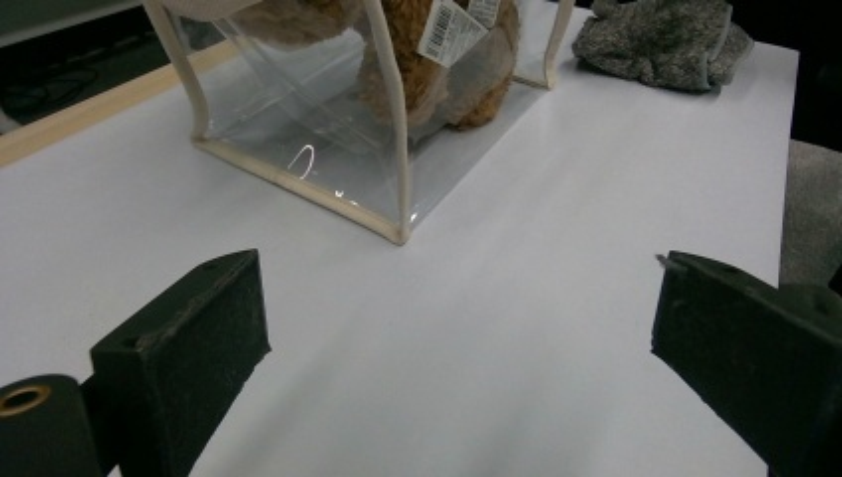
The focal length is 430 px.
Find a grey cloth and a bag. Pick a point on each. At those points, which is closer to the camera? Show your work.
Grey cloth: pixel (656, 38), depth ≈ 40.2 cm
Bag: pixel (298, 150), depth ≈ 33.8 cm
Depths: 33.8 < 40.2
Answer: bag
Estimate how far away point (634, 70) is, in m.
0.42
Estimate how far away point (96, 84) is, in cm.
177.3
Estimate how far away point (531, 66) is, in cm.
43.5
